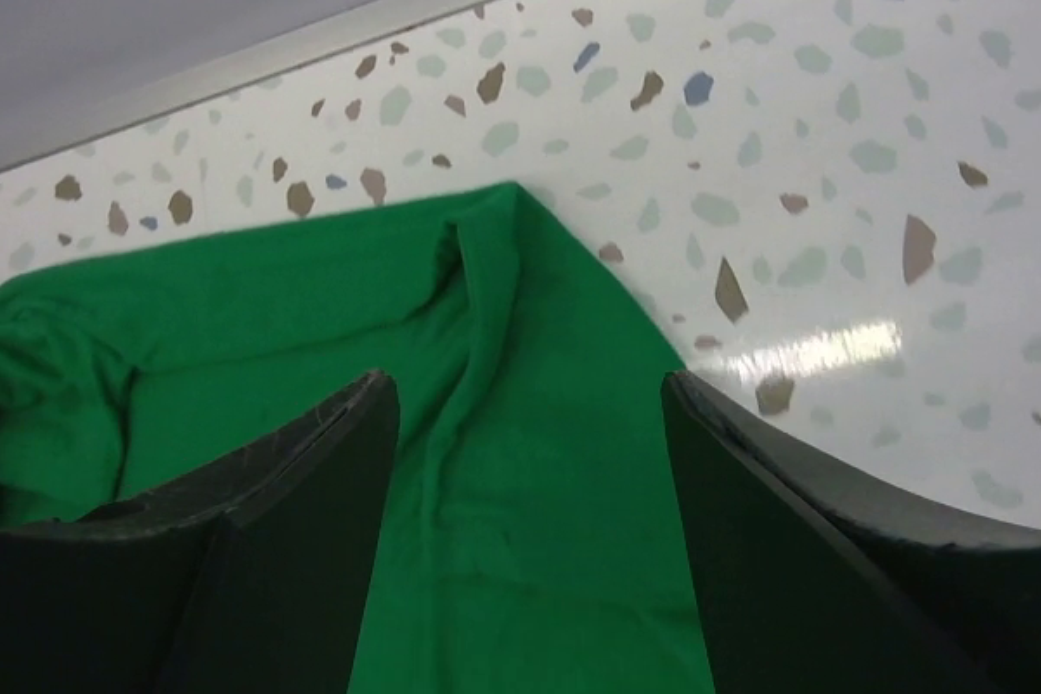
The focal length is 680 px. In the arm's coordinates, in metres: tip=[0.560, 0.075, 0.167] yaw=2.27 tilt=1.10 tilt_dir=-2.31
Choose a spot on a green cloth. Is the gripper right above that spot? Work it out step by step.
Green cloth: at (532, 587)
Going straight down, the gripper lands at: (614, 416)
Offset right in the picture ≈ -0.037 m
Offset up in the picture ≈ -0.071 m
Picture right, in the arm's axes = (cos(yaw), sin(yaw)) = (cos(2.27), sin(2.27)) = (-0.644, 0.765)
Picture up, in the arm's axes = (-sin(yaw), cos(yaw)) = (-0.765, -0.644)
Move = offset right · picture right + offset up · picture up = -0.037 · (-0.644, 0.765) + (-0.071) · (-0.765, -0.644) = (0.078, 0.017) m
Target = tip + move = (0.560, 0.075) + (0.078, 0.017) = (0.638, 0.092) m
Length of the move = √(0.078² + 0.017²) = 0.080 m
Lined up (within 0.02 m)? 0.080 ≥ 0.02, so no
